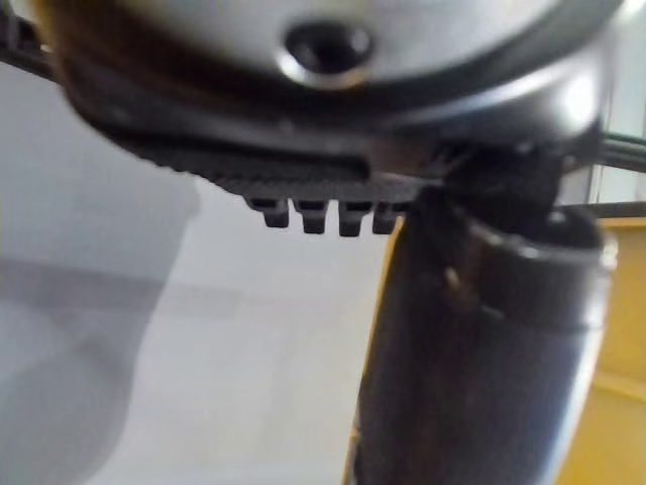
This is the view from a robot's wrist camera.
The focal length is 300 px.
- In this picture, how far from the camera is the spot at pixel [89, 325]? (in centimeters)
= 60.8
- From where this photo was taken, how far away is the spot at pixel [7, 306]? (in centimeters)
= 53.5
- Compare the spot at pixel [578, 262] with the spot at pixel [421, 187]: which one is closer to the camera?
= spot at pixel [578, 262]
- Could you estimate how far the spot at pixel [226, 164] is from the camera? (in centimeters)
= 6.1
- How far back from the lens is the spot at pixel [392, 88]? (in centimeters)
= 4.9
- How far is the spot at pixel [440, 434] from where the picture was taken? (in centimeters)
= 5.0
- Using depth, how far is the spot at pixel [392, 88] from the spot at pixel [440, 434]? (in centimeters)
= 5.7
